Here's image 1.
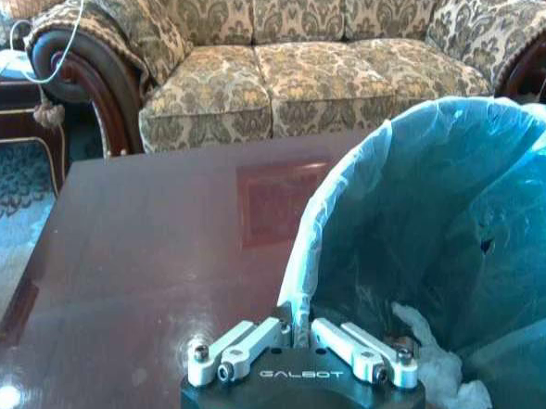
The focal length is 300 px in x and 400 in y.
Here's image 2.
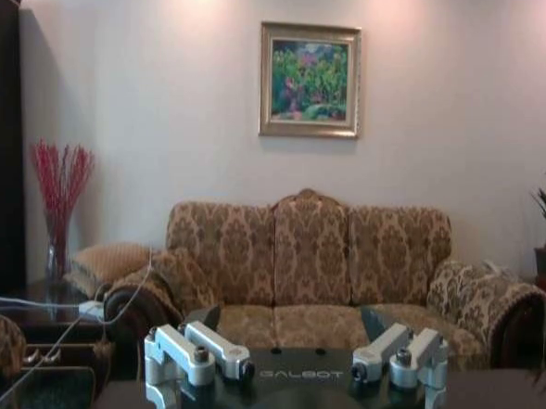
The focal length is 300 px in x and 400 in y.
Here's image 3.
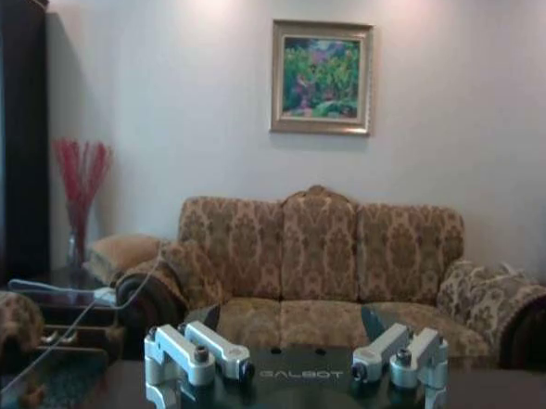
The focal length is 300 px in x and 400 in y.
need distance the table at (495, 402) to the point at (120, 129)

around 2607 millimeters

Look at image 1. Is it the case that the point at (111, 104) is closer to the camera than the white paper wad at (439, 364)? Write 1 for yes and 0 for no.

0

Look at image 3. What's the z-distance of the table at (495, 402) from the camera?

around 914 millimeters

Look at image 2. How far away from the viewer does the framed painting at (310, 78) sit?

around 2355 millimeters

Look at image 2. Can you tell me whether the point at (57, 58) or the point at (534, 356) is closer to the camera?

the point at (534, 356)

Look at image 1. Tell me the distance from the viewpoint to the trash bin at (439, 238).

around 323 millimeters

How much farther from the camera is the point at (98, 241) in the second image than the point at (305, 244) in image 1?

2091 millimeters

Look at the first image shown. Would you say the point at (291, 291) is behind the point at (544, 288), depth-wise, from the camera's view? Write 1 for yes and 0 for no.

0

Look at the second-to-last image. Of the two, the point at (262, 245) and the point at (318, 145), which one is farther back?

the point at (318, 145)

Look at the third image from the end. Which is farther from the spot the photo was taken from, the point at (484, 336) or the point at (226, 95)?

the point at (226, 95)

